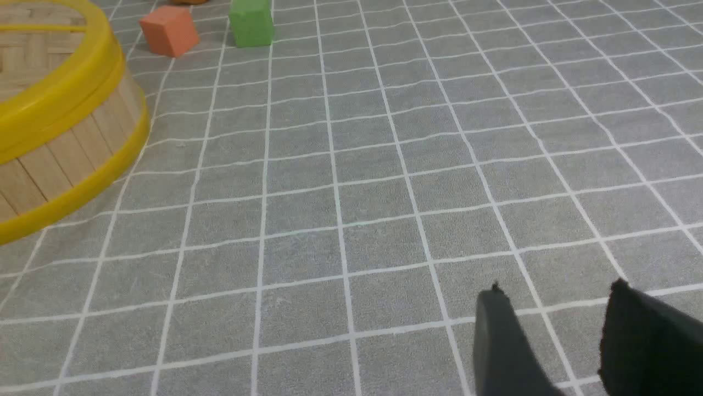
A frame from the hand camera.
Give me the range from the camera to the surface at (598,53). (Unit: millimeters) Somewhere near 434 mm.
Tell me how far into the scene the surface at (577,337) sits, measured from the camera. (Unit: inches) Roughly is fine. 9 in.
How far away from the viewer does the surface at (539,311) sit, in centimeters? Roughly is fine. I'd say 25 cm.
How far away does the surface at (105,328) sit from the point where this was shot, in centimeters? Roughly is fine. Looks like 27 cm.
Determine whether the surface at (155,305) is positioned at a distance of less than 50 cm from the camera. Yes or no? yes
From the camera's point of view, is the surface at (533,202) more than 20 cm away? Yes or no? yes
